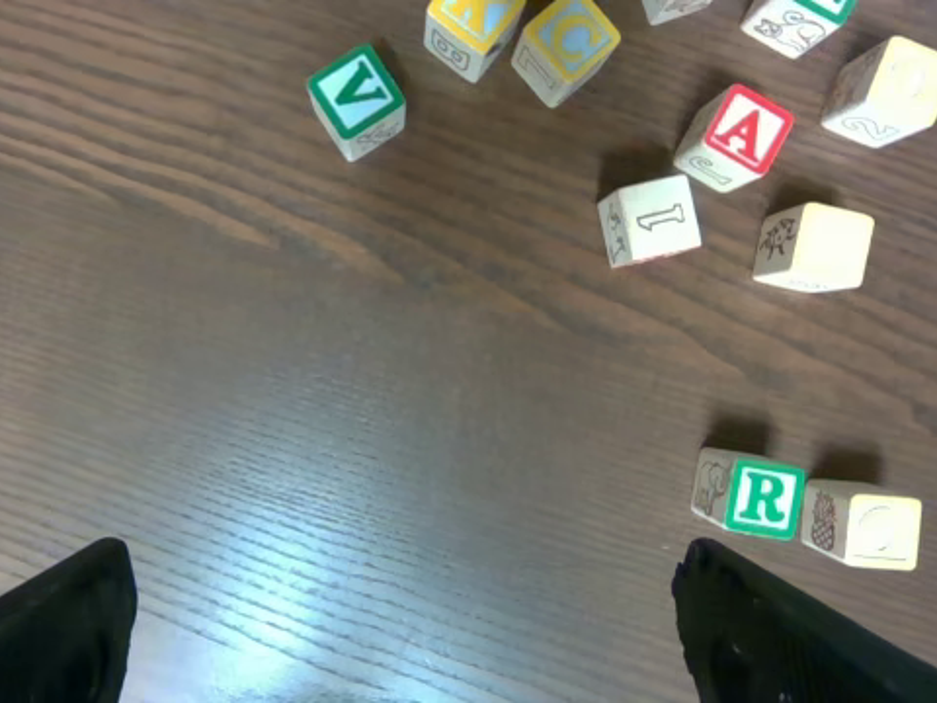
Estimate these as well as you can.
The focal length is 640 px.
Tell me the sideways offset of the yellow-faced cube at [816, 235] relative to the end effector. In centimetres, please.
My estimate is 17.0 centimetres to the right.
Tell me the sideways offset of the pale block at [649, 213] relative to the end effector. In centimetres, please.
My estimate is 10.1 centimetres to the right.
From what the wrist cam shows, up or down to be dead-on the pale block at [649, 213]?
Up, as the camera sees it.
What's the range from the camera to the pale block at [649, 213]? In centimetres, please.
It's roughly 25.5 centimetres from the lens.
